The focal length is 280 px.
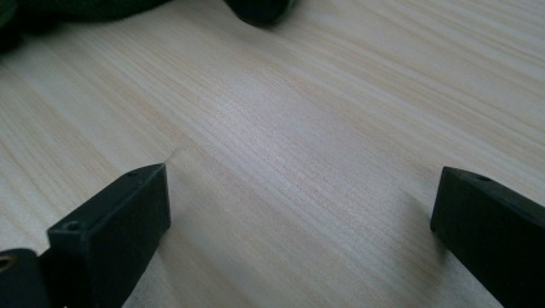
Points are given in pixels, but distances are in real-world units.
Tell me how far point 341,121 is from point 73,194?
0.11m

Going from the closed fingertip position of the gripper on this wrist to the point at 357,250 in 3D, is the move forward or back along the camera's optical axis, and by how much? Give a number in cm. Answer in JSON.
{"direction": "back", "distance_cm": 1.8}

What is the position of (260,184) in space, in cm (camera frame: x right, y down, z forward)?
(-0.4, 1.1, 10.6)

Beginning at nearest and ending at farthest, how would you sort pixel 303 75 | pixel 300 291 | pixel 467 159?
pixel 300 291 < pixel 467 159 < pixel 303 75

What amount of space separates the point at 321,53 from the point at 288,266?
9.9 cm

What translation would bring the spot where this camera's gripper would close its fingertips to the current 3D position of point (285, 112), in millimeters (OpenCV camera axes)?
(-3, -24, 8)

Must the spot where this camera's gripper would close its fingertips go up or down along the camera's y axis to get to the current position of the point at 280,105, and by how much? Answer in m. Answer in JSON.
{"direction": "up", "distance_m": 0.027}

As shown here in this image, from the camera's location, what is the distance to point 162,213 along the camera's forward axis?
80 mm

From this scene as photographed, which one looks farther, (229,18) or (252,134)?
(229,18)

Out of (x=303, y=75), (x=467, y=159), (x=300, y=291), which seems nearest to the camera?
(x=300, y=291)

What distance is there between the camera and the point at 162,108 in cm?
12.2

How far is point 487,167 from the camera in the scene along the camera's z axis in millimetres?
108

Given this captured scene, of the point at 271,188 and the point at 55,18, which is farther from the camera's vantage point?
the point at 55,18

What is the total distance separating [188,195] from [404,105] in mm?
98

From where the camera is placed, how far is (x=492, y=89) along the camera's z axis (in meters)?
0.13

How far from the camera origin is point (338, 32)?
14.3 centimetres

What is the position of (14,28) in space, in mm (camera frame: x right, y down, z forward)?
(-135, -66, 146)

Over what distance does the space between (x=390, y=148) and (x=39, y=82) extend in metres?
0.16

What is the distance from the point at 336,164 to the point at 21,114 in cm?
13.6

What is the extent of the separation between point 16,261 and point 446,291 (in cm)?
11.0

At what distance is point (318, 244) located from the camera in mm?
96

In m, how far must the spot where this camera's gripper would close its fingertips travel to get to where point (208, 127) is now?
0.04

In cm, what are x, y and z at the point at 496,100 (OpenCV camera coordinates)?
(10.0, -2.4, 12.3)

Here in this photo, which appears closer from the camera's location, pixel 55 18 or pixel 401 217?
pixel 401 217

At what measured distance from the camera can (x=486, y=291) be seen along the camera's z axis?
8.9 centimetres

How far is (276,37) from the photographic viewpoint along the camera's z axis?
14.2 centimetres

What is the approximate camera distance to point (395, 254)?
94 millimetres
